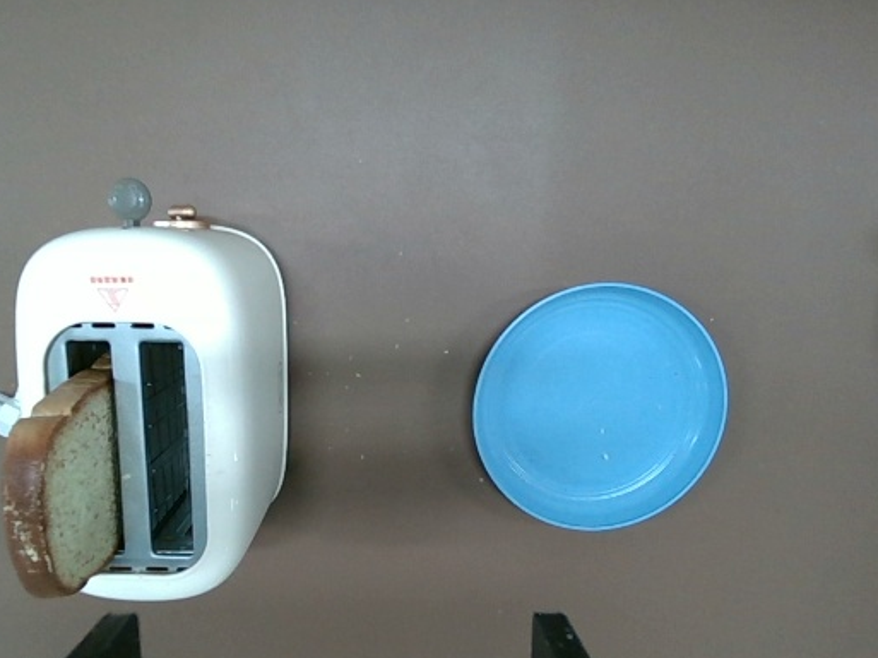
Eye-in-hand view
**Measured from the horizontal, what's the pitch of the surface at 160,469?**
About 89°.

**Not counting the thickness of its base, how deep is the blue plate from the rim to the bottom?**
About 1.6 centimeters.

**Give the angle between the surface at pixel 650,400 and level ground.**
About 3°.

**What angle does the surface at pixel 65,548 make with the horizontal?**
About 90°.

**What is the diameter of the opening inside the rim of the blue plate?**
About 18.7 centimeters.

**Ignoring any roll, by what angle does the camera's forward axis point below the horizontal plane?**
About 81°.

